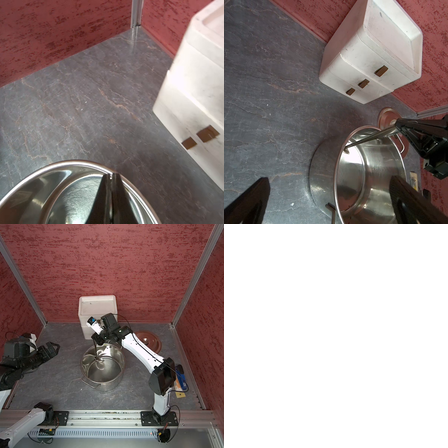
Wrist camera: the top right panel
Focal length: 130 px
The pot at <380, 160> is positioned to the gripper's right.
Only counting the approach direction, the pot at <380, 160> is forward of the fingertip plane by 269 mm.
